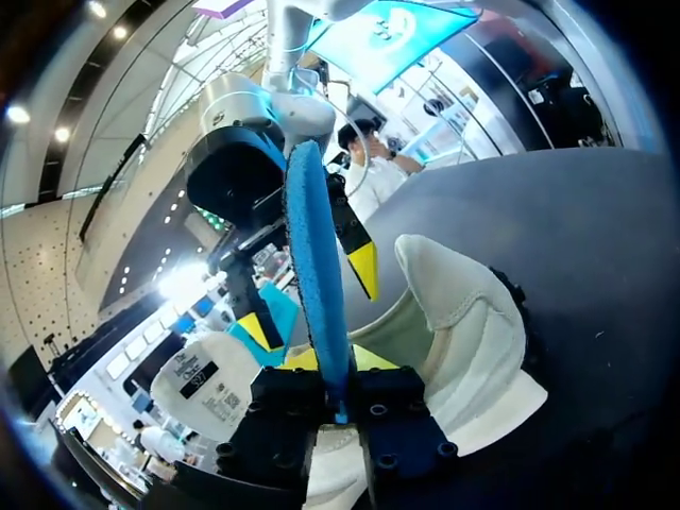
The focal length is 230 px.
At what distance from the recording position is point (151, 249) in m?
4.87

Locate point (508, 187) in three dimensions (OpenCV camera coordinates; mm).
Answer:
(250, -107, 248)

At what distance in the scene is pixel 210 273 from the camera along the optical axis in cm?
584.4

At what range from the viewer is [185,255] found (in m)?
5.56

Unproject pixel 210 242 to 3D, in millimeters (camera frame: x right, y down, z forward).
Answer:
(-3811, -522, 5971)

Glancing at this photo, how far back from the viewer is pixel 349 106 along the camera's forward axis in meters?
4.68

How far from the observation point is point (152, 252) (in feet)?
16.12

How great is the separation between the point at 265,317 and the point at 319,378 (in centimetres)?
10.6

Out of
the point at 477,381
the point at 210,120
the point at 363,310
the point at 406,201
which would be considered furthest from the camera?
the point at 406,201

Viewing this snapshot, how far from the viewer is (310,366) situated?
93 mm

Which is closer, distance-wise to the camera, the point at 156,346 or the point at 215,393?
the point at 215,393

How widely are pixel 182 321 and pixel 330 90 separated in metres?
7.00

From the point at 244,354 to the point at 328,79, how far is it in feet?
19.01

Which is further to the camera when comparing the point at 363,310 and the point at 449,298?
the point at 363,310

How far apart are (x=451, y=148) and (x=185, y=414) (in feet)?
13.90

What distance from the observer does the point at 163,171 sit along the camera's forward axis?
4.14m

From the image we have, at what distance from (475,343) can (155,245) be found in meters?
7.28

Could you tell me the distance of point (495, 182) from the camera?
0.945 feet

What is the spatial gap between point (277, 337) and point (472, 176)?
447 mm

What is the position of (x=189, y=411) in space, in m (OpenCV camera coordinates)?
(-0.095, 0.097, 0.096)

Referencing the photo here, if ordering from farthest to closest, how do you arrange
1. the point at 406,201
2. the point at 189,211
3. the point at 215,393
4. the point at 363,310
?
the point at 189,211 > the point at 406,201 > the point at 363,310 > the point at 215,393

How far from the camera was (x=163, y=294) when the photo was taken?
4.93 m
